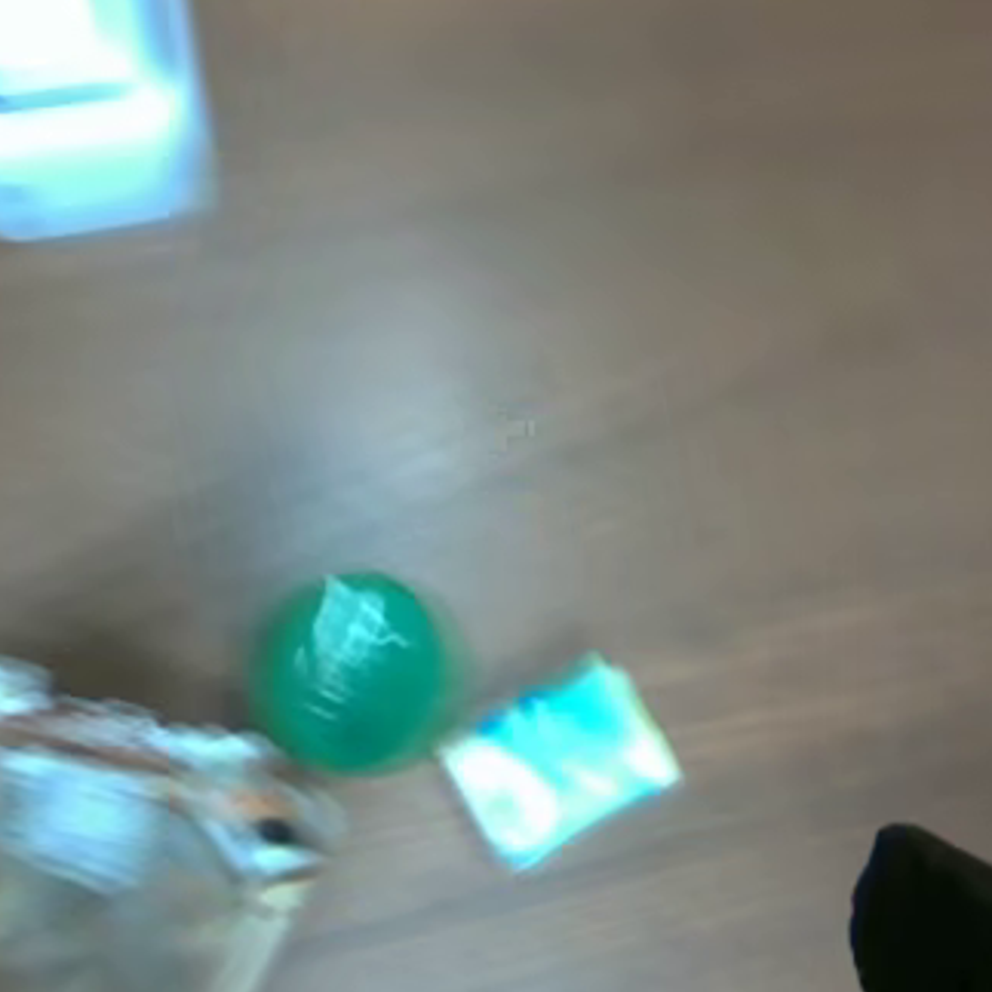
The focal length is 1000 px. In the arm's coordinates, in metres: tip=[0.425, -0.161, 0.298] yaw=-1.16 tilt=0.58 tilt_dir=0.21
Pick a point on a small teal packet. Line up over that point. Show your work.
Small teal packet: at (566, 757)
Where the gripper would land: (272, 696)
Gap right in the picture ≈ 0.114 m
Gap up in the picture ≈ -0.027 m
Picture right, in the arm's axes = (cos(yaw), sin(yaw)) = (cos(-1.16), sin(-1.16)) = (0.399, -0.917)
Picture up, in the arm's axes = (-sin(yaw), cos(yaw)) = (0.917, 0.399)
Move = gap right * picture right + gap up * picture up = 0.114 * (0.399, -0.917) + (-0.027) * (0.917, 0.399) = (0.021, -0.115) m
Goal = tip + move = (0.425, -0.161) + (0.021, -0.115) = (0.446, -0.276) m
Length of the move = sqrt(0.021^2 + (-0.115)^2) = 0.117 m
Already lined up (within 0.02 m)? 0.117 >= 0.02, so no
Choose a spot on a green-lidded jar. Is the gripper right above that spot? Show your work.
Green-lidded jar: at (354, 671)
Where the gripper would land: (272, 696)
Gap right in the picture ≈ 0.026 m
Gap up in the picture ≈ 0.008 m
Picture right, in the arm's axes = (cos(yaw), sin(yaw)) = (cos(-1.16), sin(-1.16)) = (0.399, -0.917)
Picture up, in the arm's axes = (-sin(yaw), cos(yaw)) = (0.917, 0.399)
Move = gap right * picture right + gap up * picture up = 0.026 * (0.399, -0.917) + 0.008 * (0.917, 0.399) = (0.018, -0.021) m
Goal = tip + move = (0.425, -0.161) + (0.018, -0.021) = (0.443, -0.182) m
Length of the move = sqrt(0.018^2 + (-0.021)^2) = 0.028 m
Lined up (within 0.02 m)? 0.028 >= 0.02, so no
